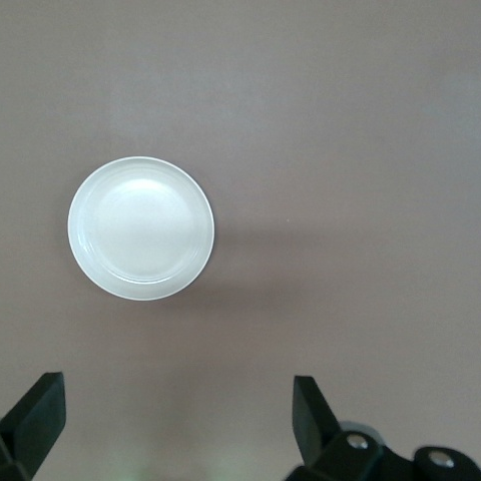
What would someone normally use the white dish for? Serving food
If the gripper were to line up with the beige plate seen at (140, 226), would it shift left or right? left
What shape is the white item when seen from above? Round
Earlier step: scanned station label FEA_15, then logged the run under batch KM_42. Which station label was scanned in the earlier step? The station label scanned was FEA_15.
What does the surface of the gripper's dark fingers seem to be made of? They look like black plastic or coated metal.
